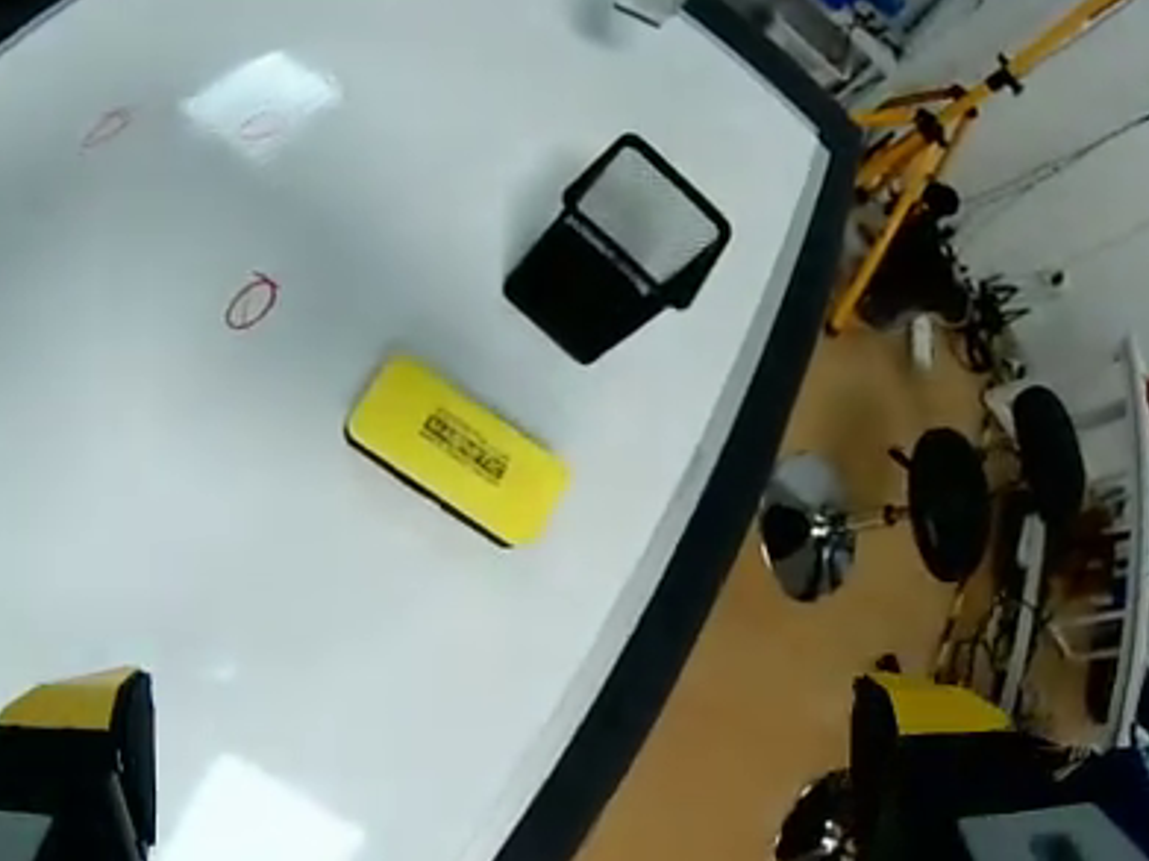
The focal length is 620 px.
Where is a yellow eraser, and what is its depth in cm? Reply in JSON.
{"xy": [412, 424], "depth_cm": 29.6}
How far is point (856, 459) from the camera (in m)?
1.571
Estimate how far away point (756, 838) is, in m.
1.156
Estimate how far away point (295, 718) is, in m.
0.263
